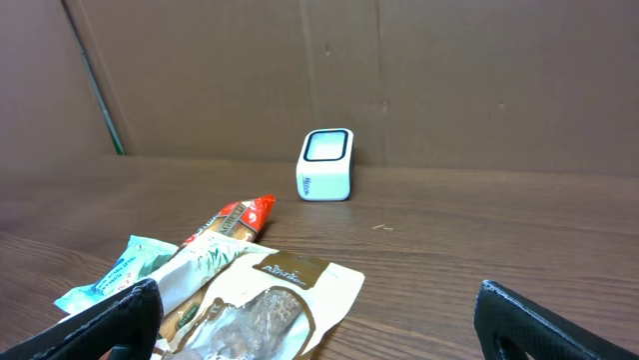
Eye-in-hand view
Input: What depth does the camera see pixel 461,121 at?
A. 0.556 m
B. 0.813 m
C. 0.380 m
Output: A
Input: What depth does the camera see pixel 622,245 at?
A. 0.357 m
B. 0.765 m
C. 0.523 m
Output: A
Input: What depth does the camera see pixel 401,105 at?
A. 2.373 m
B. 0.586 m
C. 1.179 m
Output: B
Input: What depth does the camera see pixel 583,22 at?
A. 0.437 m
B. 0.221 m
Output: A
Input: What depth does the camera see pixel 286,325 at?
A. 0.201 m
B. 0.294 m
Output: B
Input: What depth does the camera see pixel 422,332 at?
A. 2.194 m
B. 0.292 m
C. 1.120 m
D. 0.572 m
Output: B
